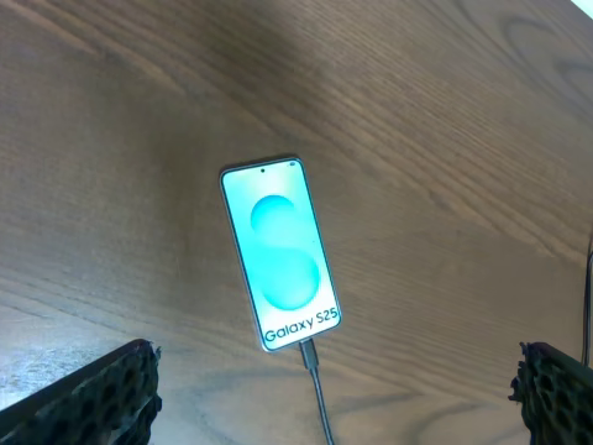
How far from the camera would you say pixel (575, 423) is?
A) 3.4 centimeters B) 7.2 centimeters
B
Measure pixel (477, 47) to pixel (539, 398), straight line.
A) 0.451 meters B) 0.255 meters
A
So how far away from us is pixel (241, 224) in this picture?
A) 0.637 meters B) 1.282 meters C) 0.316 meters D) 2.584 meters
C
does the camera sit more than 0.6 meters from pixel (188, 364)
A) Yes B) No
B
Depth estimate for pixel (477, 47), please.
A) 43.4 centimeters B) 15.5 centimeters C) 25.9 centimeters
A
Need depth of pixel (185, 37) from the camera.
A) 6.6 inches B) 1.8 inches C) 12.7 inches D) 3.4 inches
C
